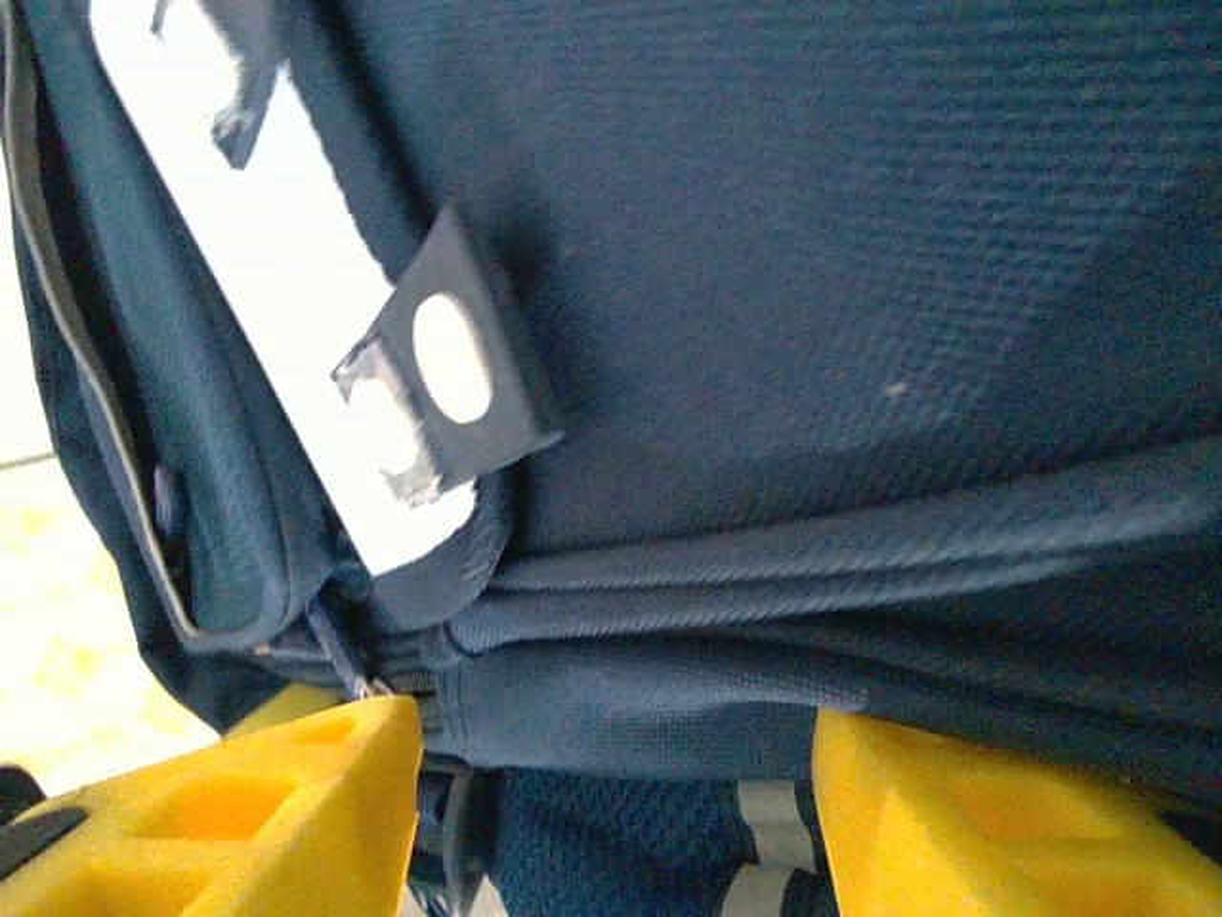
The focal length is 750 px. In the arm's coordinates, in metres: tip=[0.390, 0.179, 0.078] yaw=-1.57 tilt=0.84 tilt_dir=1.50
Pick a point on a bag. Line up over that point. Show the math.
Bag: at (860, 272)
Where the gripper would land: (679, 695)
Offset right in the image: about 0.020 m
Offset up in the image: about 0.058 m
Image right, in the arm's axes = (cos(yaw), sin(yaw)) = (cos(-1.57), sin(-1.57)) = (0.001, -1.000)
Image up, in the arm's axes = (-sin(yaw), cos(yaw)) = (1.000, 0.001)
Move = offset right * image right + offset up * image up = 0.020 * (0.001, -1.000) + 0.058 * (1.000, 0.001) = (0.058, -0.020) m
Target = tip + move = (0.390, 0.179) + (0.058, -0.020) = (0.448, 0.159) m
Length of the move = sqrt(0.058^2 + (-0.020)^2) = 0.061 m
Lined up to begin with (within 0.02 m)? 0.061 >= 0.02, so no
